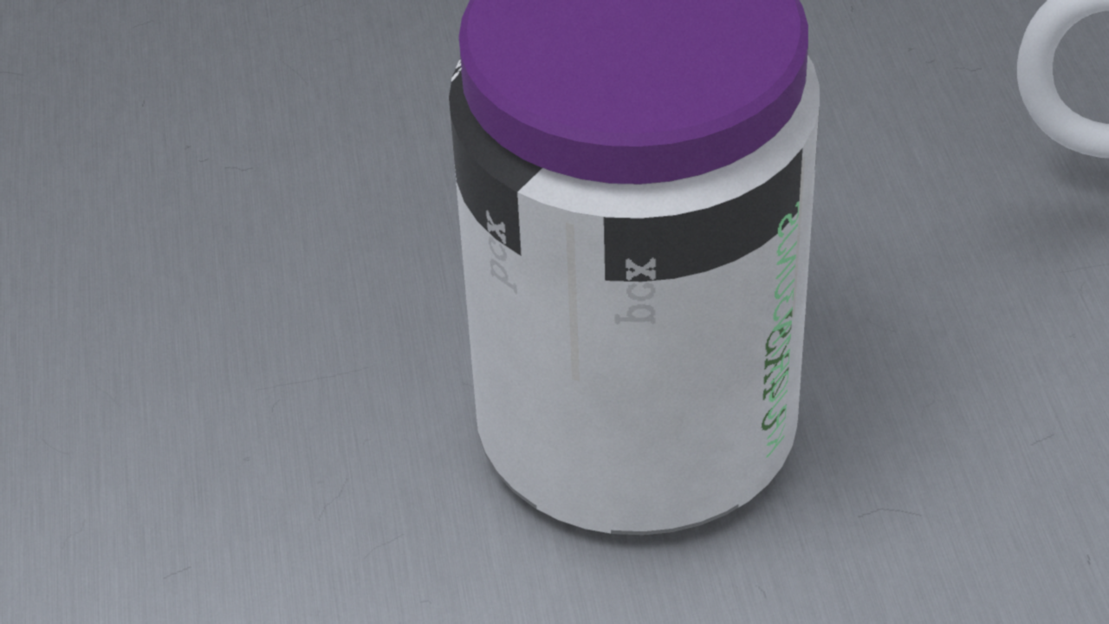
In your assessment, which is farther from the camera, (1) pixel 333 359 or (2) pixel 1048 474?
(1) pixel 333 359

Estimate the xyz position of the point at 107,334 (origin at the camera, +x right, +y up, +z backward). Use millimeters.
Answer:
(-129, -7, -635)

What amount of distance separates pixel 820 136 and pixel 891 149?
0.023 meters

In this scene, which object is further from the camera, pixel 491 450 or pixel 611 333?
pixel 491 450

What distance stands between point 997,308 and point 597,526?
5.59 inches

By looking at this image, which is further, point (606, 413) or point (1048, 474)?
point (1048, 474)

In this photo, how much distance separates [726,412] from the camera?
544 millimetres

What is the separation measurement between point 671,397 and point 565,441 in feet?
0.108

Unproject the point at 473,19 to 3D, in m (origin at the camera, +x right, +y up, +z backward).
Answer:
(-0.019, 0.067, -0.508)

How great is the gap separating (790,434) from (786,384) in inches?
1.04

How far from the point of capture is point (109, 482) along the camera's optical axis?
0.596m

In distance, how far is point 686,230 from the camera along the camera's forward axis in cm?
49.4

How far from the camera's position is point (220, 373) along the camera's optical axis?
0.623 metres

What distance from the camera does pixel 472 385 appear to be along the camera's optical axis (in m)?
0.616

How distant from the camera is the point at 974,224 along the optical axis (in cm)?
65.5

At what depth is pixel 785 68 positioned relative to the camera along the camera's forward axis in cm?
49.2

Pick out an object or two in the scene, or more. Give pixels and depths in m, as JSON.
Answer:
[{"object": "jar", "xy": [635, 249], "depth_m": 0.496}]

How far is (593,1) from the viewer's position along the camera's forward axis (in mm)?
512
